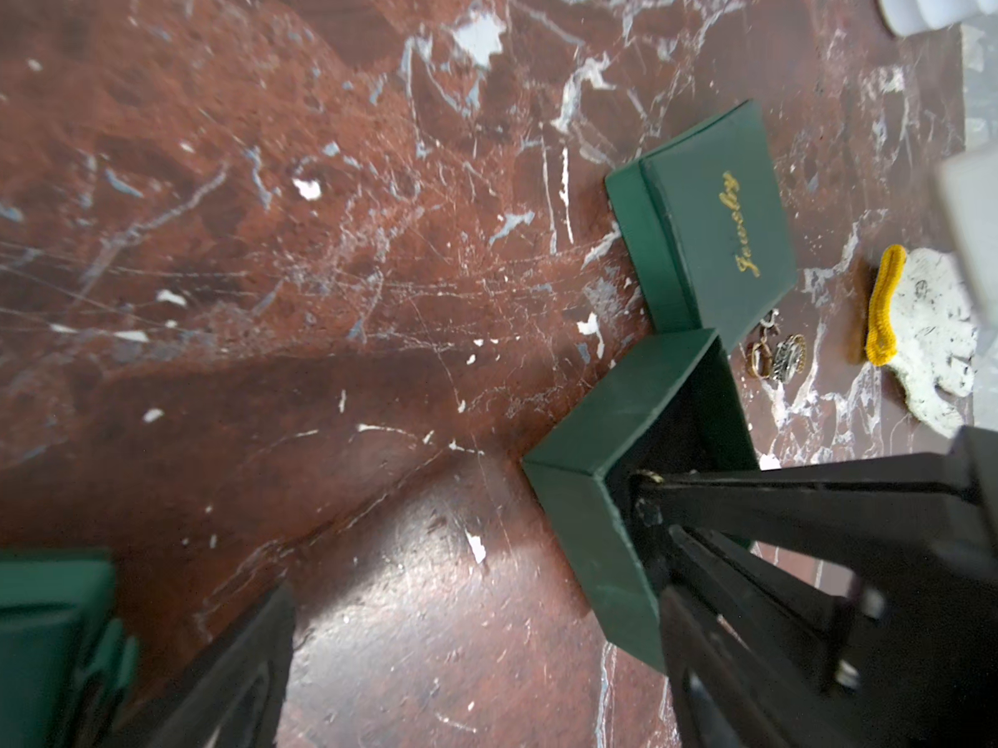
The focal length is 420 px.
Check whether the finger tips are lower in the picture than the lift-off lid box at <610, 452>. Yes
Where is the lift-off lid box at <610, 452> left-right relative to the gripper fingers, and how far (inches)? Right by 1.5 inches
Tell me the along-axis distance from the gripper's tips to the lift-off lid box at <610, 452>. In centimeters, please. About 3.4 centimeters
